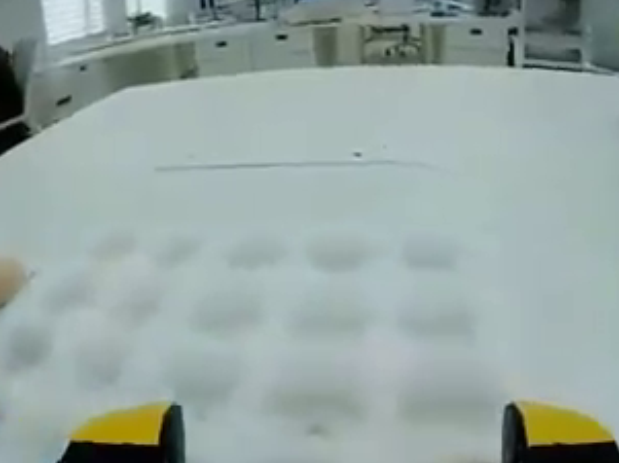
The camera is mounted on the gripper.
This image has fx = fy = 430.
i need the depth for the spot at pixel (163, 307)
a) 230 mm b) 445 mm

a

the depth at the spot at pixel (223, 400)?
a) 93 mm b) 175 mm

b

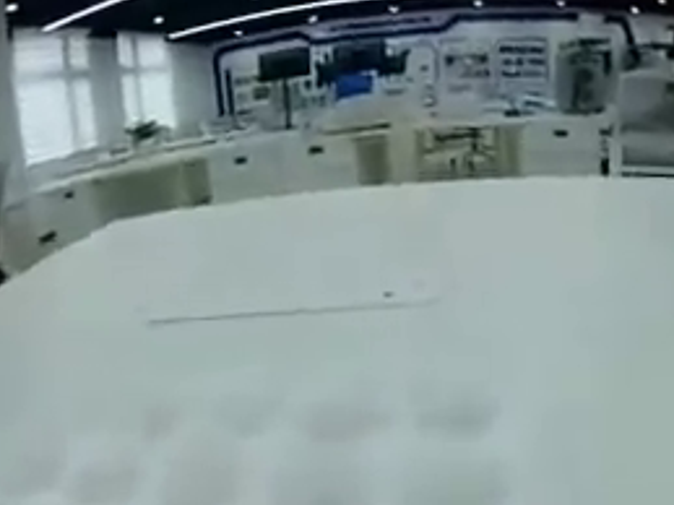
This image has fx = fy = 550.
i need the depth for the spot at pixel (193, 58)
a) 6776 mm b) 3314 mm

a

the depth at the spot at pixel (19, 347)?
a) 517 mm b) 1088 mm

a

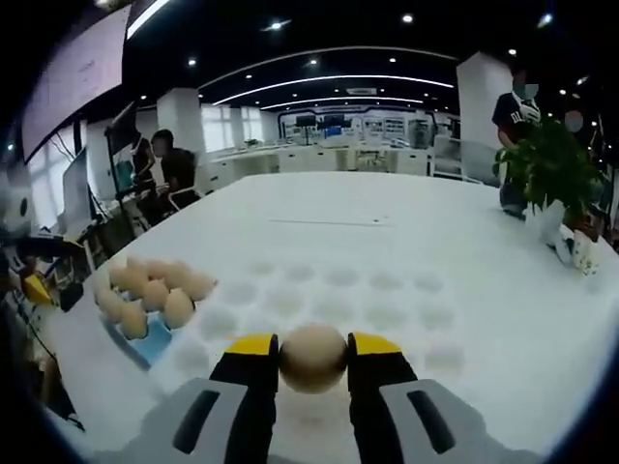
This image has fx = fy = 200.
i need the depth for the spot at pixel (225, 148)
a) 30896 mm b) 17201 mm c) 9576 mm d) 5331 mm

d

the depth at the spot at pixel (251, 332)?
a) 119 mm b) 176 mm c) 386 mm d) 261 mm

b

